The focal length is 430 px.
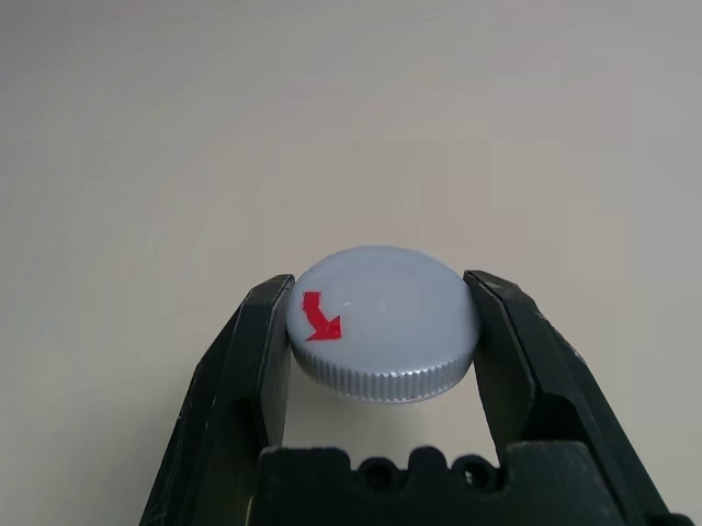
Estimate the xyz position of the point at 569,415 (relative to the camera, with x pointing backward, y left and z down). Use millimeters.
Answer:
(-75, -39, 27)

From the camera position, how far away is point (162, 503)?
0.064 metres

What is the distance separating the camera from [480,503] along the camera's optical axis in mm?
55

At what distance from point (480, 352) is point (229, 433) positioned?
2.53 inches

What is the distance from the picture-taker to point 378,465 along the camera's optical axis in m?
0.062

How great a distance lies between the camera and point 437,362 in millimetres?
98

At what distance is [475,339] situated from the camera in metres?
0.106

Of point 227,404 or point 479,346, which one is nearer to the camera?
point 227,404

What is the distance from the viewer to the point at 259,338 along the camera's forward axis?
91mm

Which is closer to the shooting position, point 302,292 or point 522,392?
point 522,392

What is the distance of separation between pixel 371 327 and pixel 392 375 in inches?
0.54

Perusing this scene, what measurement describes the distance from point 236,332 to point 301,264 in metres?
0.129

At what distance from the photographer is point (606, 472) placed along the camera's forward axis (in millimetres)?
64

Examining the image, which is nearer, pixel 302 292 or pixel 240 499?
pixel 240 499

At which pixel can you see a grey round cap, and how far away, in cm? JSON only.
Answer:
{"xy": [382, 321], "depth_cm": 10.5}

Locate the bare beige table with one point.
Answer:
(352, 119)

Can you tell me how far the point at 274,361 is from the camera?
0.304 ft

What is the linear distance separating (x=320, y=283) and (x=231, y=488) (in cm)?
5.5

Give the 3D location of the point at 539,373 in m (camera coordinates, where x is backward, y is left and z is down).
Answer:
(-0.080, -0.036, 0.021)
